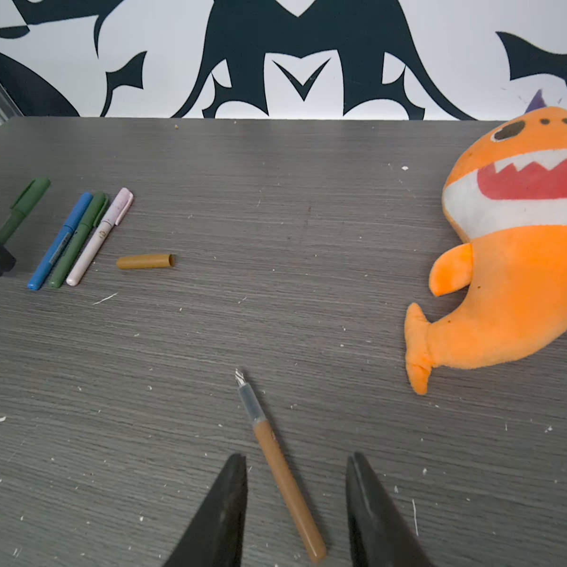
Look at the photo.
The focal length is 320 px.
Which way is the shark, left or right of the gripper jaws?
Right.

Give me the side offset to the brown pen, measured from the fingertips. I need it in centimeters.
Left by 0.8 centimetres.

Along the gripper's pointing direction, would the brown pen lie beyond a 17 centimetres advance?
No.

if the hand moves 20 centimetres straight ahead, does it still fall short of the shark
No.

